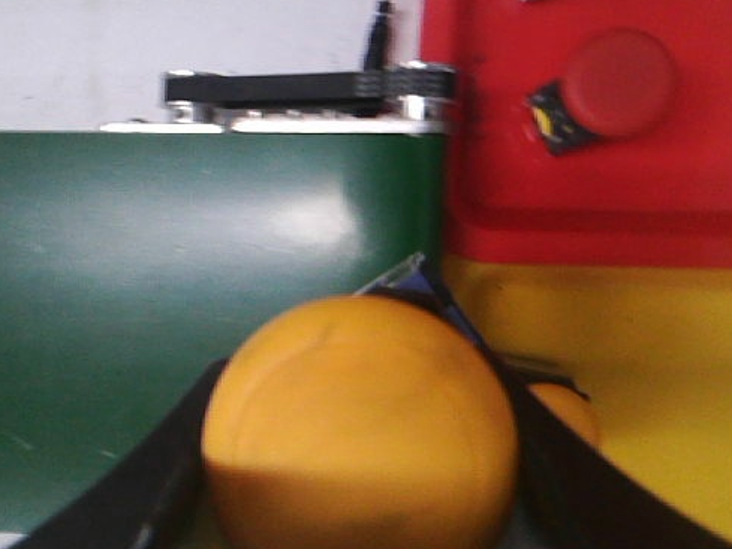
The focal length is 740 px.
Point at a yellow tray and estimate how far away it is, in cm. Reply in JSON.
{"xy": [695, 395], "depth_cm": 32.3}
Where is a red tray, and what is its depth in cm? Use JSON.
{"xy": [726, 190], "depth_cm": 32.0}
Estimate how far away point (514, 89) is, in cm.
32.6
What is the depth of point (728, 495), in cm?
32.2
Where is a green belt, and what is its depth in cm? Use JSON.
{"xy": [99, 304], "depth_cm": 27.2}
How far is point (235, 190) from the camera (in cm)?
26.8
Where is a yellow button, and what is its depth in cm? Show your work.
Pixel: (360, 454)
Opposite edges: (202, 441), (517, 441)
Span in the image = 517 - 202 = 315 px
Actual span: about 3.7 cm
Distance from the camera = focal length * actual span / span in the image = 740 * 3.7 / 315 = 8.7 cm
